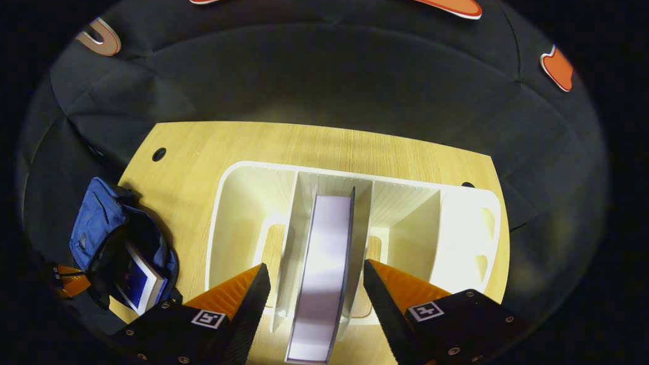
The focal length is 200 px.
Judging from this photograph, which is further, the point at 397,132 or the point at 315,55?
the point at 397,132

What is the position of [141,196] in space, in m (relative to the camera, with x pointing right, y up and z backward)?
(-0.522, -0.049, -0.390)

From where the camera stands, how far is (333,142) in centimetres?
43.7

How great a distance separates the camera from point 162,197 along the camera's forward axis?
0.40m

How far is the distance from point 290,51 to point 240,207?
0.28 metres

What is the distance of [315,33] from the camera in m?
0.20

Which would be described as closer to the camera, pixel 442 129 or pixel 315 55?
pixel 315 55

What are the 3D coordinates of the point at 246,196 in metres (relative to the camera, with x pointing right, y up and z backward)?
(-0.114, -0.024, -0.275)

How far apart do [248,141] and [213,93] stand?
0.537ft

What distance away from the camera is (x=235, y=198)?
25.0cm

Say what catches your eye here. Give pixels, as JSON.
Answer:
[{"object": "schoolbag", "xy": [94, 226]}, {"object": "bookshelf", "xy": [467, 226]}, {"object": "book", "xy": [322, 276]}]

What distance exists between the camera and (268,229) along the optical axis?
35.8 centimetres

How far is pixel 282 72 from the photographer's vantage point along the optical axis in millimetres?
289

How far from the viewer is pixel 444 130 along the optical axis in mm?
361

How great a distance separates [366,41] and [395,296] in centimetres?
31.1

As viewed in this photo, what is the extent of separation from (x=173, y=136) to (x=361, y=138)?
1.892ft

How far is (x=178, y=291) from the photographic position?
0.27 meters
